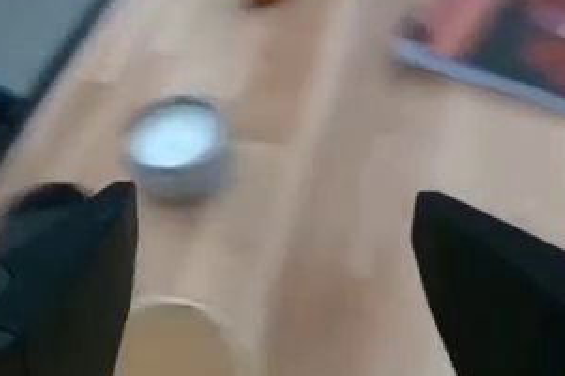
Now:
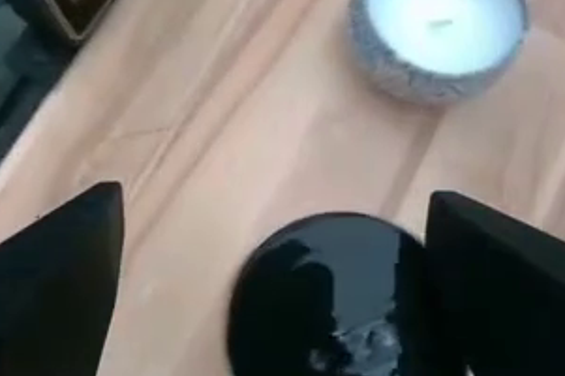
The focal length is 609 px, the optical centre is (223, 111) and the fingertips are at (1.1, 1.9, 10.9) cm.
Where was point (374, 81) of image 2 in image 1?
[151, 192]
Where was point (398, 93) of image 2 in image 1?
[168, 193]
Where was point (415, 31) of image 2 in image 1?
[160, 151]
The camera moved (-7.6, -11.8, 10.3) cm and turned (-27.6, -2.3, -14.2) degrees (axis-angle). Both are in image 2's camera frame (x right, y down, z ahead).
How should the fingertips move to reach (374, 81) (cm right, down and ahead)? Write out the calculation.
In image 1: (151, 192)
Lens distortion: small
With the camera's turn undone = (151, 192) rotated by (27.6, 2.3, 14.2) degrees = (192, -126)
Disparity in y = -126 - 81 = -207 px
Pixels from centre = -126 - 111 = -237 px
Depth = (focal length * move down - pixels from centre * move ahead) / disparity = (609 * (-11.8) - (-237) * 10.3) / (-207) = (-7186.2 - (-2441.1)) / (-207) = -4745.1 / (-207) = 22.9 cm
Right of the camera = (x - centre x) * depth / focal length = (374 - 223) * 22.9 / 609 = 5.7 cm
Down from the camera = (y - centre y) * depth / focal length = (81 - 111) * 22.9 / 609 = -1.1 cm
Offset = (right, down, depth) - fingertips = (5.7, -1.1, 22.9) - (1.1, 1.9, 10.9) = (4.6, -3.0, 12.0) cm
Between the fingers? no
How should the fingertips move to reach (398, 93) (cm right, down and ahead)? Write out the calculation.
In image 1: (168, 193)
Lens distortion: small
With the camera's turn undone = (168, 193) rotated by (27.6, 2.3, 14.2) degrees = (209, -121)
Disparity in y = -121 - 93 = -214 px
Pixels from centre = -121 - 111 = -232 px
Depth = (focal length * move down - pixels from centre * move ahead) / disparity = (609 * (-11.8) - (-232) * 10.3) / (-214) = (-7186.2 - (-2389.6)) / (-214) = -4796.6 / (-214) = 22.4 cm
Right of the camera = (x - centre x) * depth / focal length = (398 - 223) * 22.4 / 609 = 6.4 cm
Down from the camera = (y - centre y) * depth / focal length = (93 - 111) * 22.4 / 609 = -0.7 cm
Offset = (right, down, depth) - fingertips = (6.4, -0.7, 22.4) - (1.1, 1.9, 10.9) = (5.3, -2.6, 11.5) cm
Between the fingers? no
